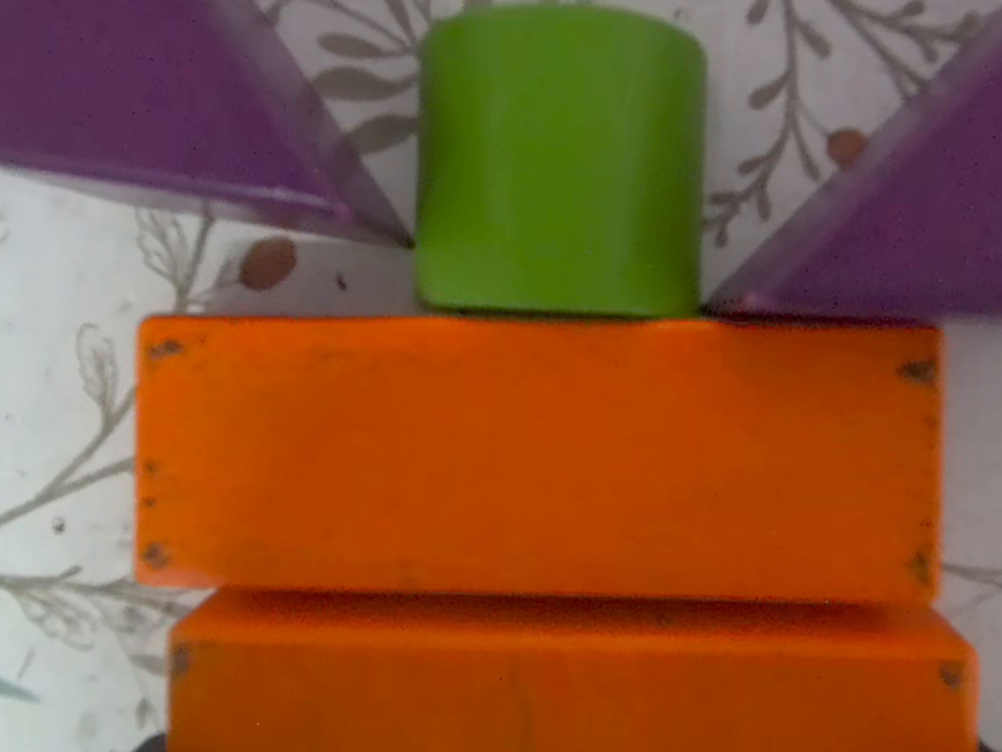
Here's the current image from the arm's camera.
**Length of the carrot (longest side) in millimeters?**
88 millimeters

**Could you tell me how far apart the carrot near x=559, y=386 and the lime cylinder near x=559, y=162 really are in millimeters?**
22 millimeters

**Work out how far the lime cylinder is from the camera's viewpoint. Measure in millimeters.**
82 millimeters

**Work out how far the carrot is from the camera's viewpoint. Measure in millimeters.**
84 millimeters

